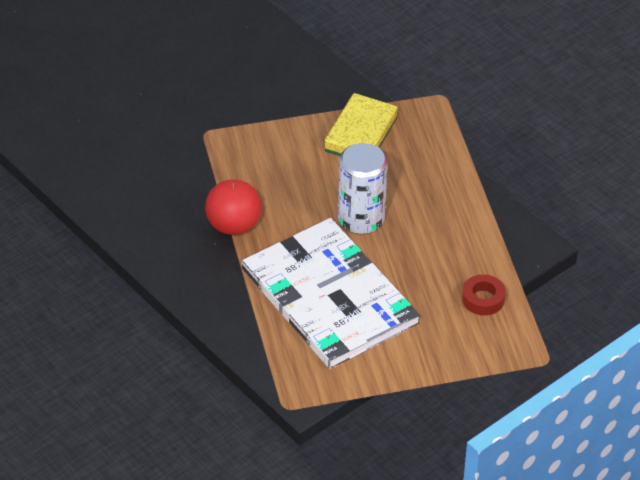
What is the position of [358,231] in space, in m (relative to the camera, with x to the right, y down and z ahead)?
(0.054, -0.012, 3.403)

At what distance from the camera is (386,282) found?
3.327 meters

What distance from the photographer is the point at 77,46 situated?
366.5 cm

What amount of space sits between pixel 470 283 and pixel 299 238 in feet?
0.814

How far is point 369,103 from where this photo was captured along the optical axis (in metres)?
3.556

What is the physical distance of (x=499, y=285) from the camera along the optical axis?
10.908 feet

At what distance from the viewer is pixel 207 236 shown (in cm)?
340.4

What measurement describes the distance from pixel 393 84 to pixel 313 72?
1.261 meters

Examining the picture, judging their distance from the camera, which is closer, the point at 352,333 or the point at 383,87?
the point at 352,333

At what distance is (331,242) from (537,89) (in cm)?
159.3

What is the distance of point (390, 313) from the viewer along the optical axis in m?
3.289

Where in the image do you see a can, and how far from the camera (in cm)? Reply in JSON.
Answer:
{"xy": [362, 188], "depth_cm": 333.9}

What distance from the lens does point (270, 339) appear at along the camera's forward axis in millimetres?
3277

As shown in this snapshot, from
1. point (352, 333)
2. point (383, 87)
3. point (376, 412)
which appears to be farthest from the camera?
point (383, 87)

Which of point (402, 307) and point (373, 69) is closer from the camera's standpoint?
point (402, 307)

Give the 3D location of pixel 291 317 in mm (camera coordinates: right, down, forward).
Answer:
(-38, 105, 3283)

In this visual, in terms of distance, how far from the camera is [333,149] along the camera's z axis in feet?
11.514

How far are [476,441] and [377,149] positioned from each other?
0.668m
